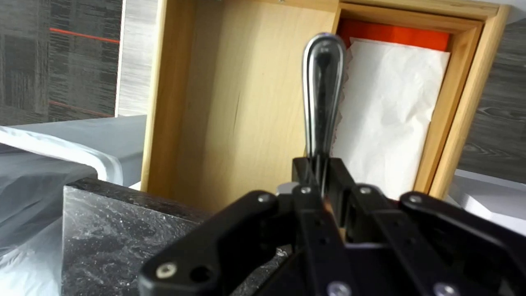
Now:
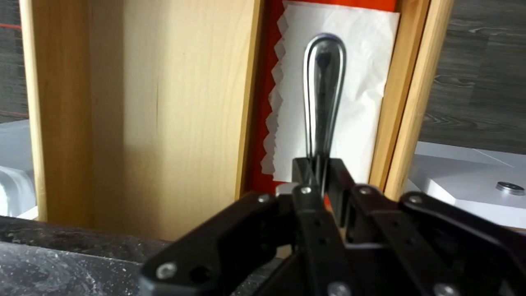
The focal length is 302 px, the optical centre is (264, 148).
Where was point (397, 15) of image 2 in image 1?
[447, 54]
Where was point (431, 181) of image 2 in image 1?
[470, 197]
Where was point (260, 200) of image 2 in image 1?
on the gripper
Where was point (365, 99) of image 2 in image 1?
[414, 122]
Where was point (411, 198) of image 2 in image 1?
on the gripper
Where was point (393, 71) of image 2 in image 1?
[441, 100]
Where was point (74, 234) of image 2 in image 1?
[174, 205]
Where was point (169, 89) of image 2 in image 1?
[248, 101]
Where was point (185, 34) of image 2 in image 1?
[266, 58]
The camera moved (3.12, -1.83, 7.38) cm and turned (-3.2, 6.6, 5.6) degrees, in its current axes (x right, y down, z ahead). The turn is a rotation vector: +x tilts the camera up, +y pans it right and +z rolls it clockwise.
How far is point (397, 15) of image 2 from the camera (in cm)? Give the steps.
Same point in image 1: (447, 54)
Lens distortion: small
Without the rotation = (447, 54) rotated by (3.2, -6.6, -5.6) degrees = (395, 26)
Disparity in y = 26 - 15 = 11 px
Pixels from centre = 26 - 148 = -122 px
Depth = (focal length * move down - pixels from centre * move ahead) / disparity = (302 * (-1.83) - (-122) * 7.38) / 11 = (-552.66 - (-900.36)) / 11 = 347.7 / 11 = 31.6 cm
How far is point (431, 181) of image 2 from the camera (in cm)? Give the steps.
Same point in image 1: (470, 197)
Lens distortion: small
Without the rotation = (470, 197) rotated by (3.2, -6.6, -5.6) degrees = (424, 160)
Disparity in y = 160 - 181 = -21 px
Pixels from centre = 160 - 148 = 12 px
Depth = (focal length * move down - pixels from centre * move ahead) / disparity = (302 * (-1.83) - 12 * 7.38) / (-21) = (-552.66 - 88.56) / (-21) = -641.22 / (-21) = 30.5 cm
